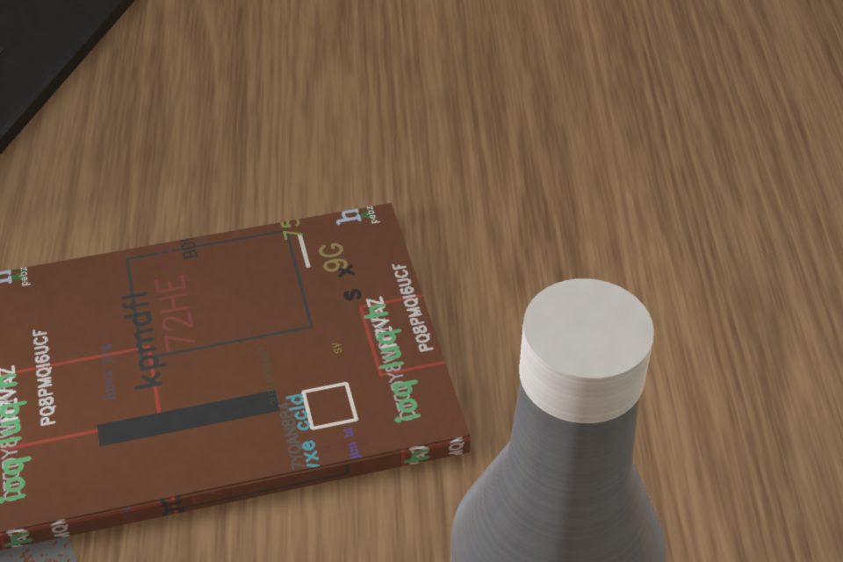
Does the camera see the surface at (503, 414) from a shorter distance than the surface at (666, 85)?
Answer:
Yes
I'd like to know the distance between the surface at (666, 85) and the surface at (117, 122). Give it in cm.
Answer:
29
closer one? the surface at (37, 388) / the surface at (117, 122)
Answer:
surface at (37, 388)
